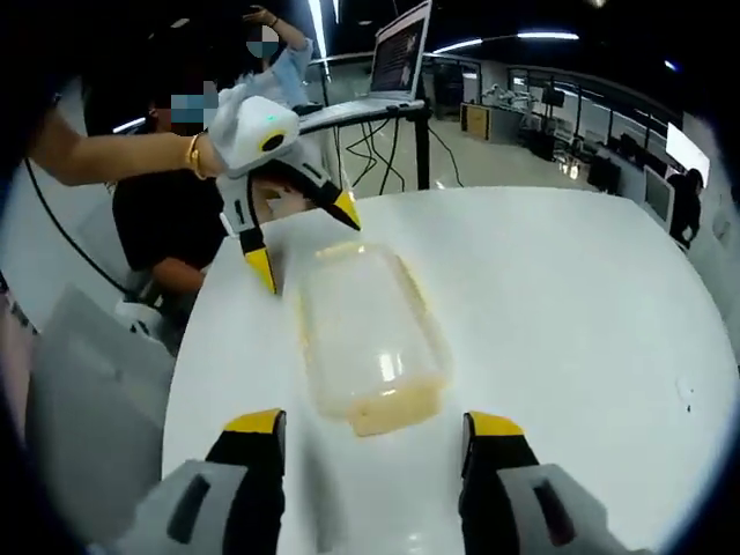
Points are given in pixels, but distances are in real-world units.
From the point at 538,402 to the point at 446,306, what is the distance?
119 mm

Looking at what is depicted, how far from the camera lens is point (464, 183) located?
1.97 metres

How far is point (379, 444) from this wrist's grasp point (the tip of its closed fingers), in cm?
4.7

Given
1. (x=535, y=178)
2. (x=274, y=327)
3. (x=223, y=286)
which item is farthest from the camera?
(x=535, y=178)

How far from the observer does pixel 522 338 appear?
0.18 metres

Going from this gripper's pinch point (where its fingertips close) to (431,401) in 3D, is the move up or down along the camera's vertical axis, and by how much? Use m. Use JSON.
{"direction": "down", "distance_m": 0.020}

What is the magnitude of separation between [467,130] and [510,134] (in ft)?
2.65

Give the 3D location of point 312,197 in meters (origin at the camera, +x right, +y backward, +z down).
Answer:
(-0.064, -0.252, -0.111)

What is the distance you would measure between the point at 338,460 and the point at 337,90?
5542 millimetres

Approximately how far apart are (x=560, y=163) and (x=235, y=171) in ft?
14.91

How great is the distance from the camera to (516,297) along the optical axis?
8.34 inches

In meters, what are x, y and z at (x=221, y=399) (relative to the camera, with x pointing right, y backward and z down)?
(-0.129, -0.169, 0.090)

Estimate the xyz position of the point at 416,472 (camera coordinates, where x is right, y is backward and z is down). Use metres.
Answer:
(0.030, -0.126, 0.114)

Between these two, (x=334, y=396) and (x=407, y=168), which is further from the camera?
(x=407, y=168)

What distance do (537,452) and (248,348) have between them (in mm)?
257

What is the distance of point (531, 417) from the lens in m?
0.14

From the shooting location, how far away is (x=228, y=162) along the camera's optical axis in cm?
16.7

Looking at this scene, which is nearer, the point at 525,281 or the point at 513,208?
the point at 525,281

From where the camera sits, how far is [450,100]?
3.49 m

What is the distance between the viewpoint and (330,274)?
260mm

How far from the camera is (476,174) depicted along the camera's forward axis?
2135 mm

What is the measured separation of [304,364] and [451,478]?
0.14m

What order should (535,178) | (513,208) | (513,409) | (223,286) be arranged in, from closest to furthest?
(513,409) → (223,286) → (513,208) → (535,178)

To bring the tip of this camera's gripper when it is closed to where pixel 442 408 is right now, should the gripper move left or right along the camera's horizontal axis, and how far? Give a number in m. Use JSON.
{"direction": "right", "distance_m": 0.039}

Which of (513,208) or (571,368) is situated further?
(513,208)

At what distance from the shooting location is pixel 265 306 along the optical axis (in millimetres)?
238

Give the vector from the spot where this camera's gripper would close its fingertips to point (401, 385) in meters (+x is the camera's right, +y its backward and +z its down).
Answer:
(0.012, -0.042, 0.010)
